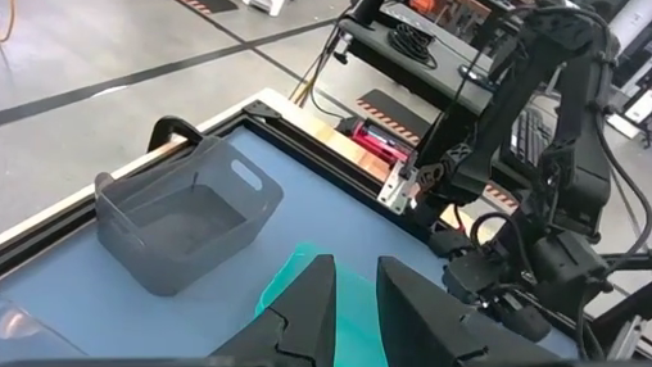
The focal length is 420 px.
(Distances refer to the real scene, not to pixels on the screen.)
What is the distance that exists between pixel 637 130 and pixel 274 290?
588.9 cm

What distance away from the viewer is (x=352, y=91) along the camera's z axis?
332.0 centimetres

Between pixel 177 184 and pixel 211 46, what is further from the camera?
pixel 211 46

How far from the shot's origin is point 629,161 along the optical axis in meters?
4.95

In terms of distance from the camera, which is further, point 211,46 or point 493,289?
point 211,46

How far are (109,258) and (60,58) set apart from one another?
208.7 centimetres

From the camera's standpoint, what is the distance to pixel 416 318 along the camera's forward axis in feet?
0.24

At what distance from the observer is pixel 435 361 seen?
6.6cm

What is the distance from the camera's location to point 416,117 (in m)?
3.46

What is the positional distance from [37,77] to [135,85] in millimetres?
434

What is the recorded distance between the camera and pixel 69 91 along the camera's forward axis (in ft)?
6.31

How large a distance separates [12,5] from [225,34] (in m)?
1.31

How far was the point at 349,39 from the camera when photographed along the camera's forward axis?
1061 millimetres

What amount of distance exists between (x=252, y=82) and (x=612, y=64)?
96.04 inches

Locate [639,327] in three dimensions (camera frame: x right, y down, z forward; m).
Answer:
(0.504, 0.232, 0.661)

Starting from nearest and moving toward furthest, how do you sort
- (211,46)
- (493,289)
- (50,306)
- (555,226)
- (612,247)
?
(50,306) → (555,226) → (493,289) → (211,46) → (612,247)

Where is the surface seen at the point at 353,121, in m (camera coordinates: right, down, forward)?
(0.134, -0.303, 2.058)

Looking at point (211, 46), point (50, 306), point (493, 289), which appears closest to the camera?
point (50, 306)

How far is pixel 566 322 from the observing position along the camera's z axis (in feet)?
2.37

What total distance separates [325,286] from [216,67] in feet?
9.26

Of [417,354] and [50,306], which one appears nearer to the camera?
[417,354]

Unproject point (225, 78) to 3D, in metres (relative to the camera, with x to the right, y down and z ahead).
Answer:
(-0.637, -0.658, 2.640)

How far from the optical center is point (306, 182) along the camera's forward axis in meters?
0.72
